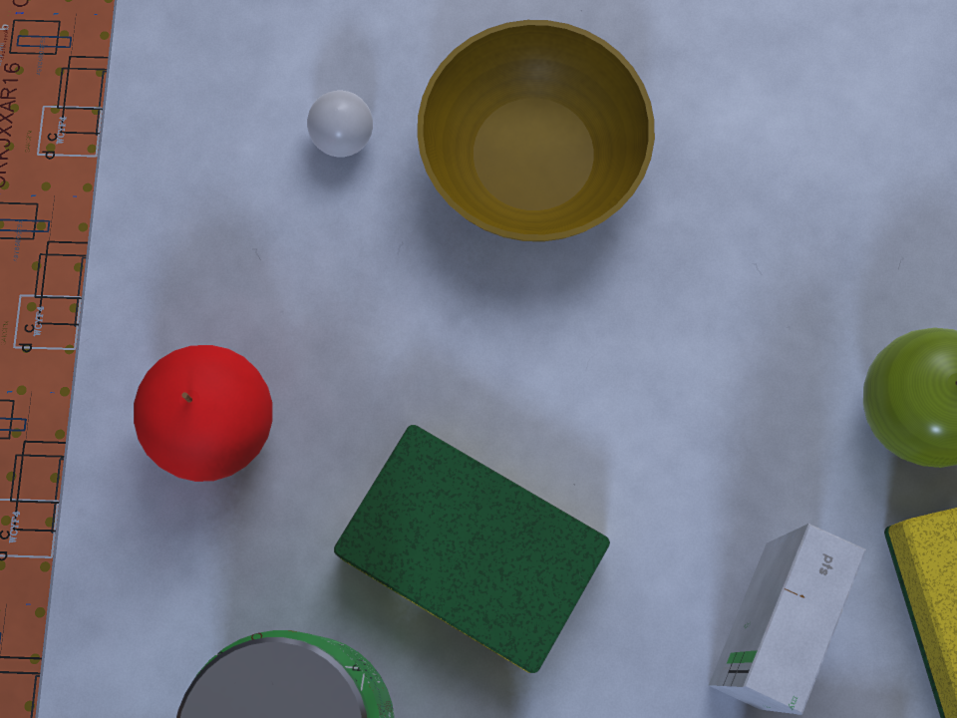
the ball at pixel <340, 123> behind the box at pixel <788, 619> (depth) - 11 cm
farthest of point <234, 679> and point <932, 606> - Point <932, 606>
measured distance the box at pixel <788, 619> to point <932, 606> - 10 cm
the sponge at pixel <473, 547> / the ball at pixel <340, 123> distance - 22 cm
farther target (point <550, 629>, point <67, 346>) - Point <67, 346>
sensor-to-sponge at pixel <473, 547> distance - 60 cm
